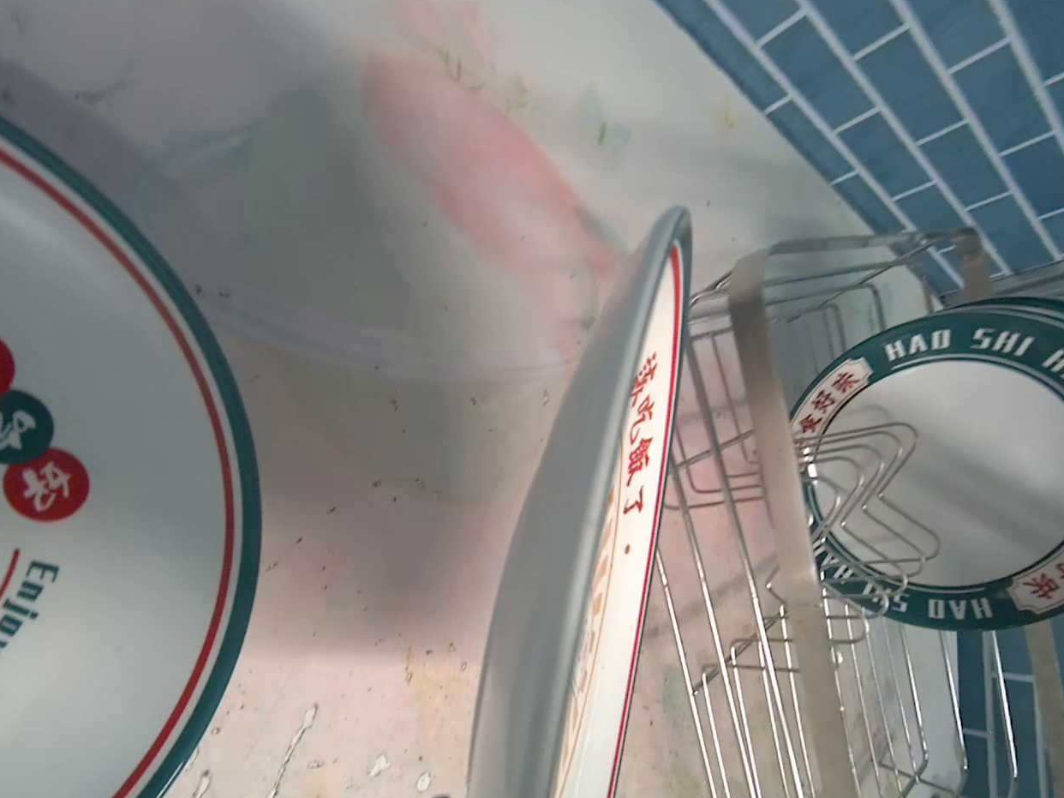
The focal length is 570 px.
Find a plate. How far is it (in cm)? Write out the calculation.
Location: (1036, 473)
Endpoints: (959, 309), (1025, 623)
Size in pixels = sqrt((1025 - 959)^2 + (623 - 309)^2) = 321 px
Physical size ≈ 17.6 cm
Depth = focal length * physical size / size in pixels = 570 * 17.6 / 321 = 31.3 cm
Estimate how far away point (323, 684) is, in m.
0.225
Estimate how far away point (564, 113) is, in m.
0.329
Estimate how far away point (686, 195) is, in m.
0.392
